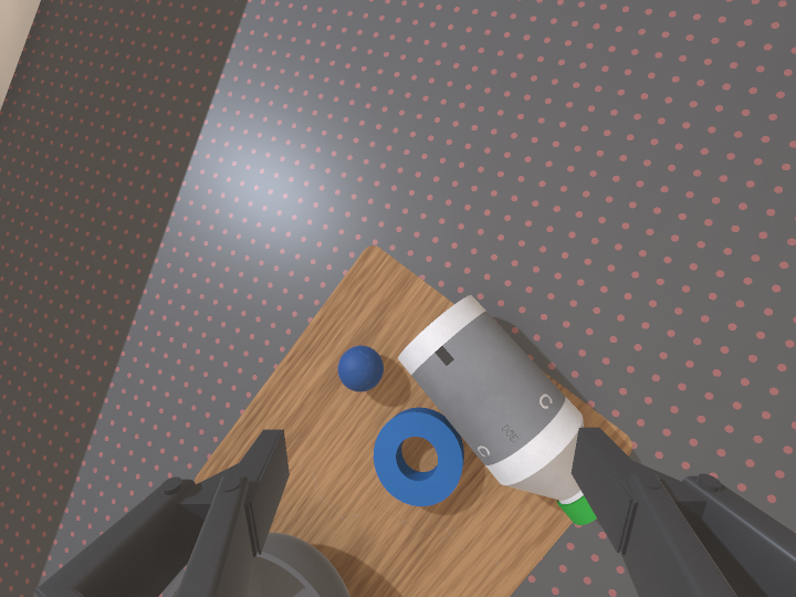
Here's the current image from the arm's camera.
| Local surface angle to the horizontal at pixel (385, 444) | 0° |
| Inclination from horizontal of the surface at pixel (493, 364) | 26° |
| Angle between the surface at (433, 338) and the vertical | 87° |
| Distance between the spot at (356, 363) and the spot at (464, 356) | 90 mm |
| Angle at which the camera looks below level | 75° |
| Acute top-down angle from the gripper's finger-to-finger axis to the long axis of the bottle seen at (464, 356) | 50° |
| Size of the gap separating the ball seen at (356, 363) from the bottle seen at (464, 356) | 20 mm |
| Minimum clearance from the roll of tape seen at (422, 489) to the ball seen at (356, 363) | 27 mm |
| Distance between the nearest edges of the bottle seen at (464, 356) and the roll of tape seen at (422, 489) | 10 mm |
